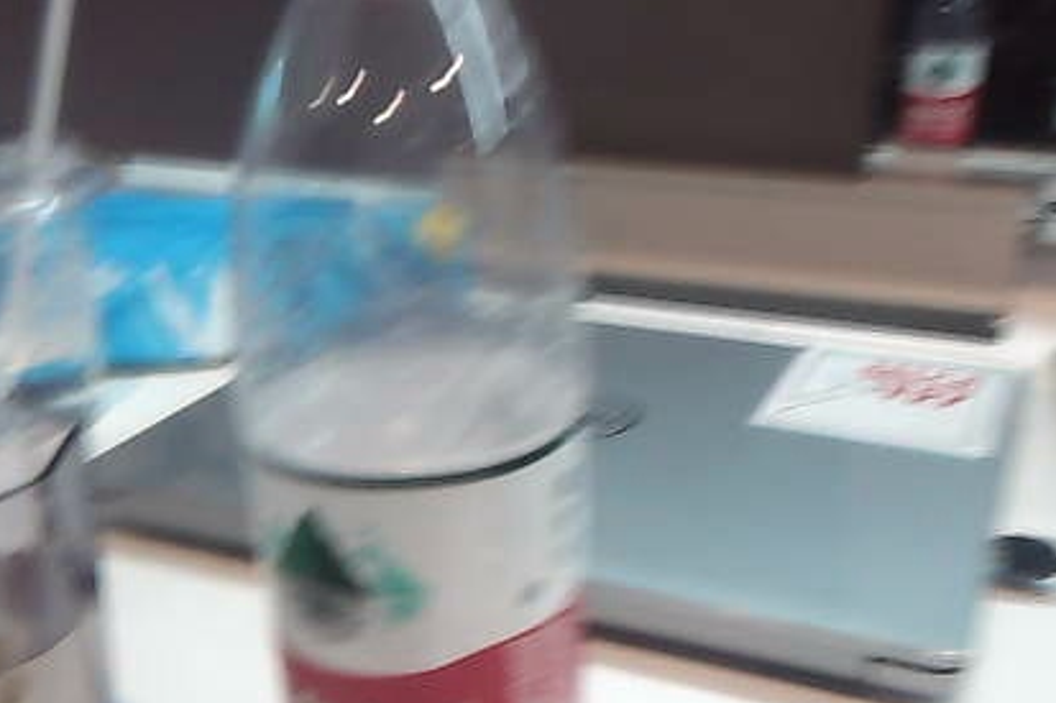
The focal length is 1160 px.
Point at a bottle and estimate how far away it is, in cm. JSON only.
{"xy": [412, 356], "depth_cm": 18.4}
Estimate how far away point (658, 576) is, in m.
0.362
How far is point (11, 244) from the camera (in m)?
0.461
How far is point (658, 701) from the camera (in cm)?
34.0
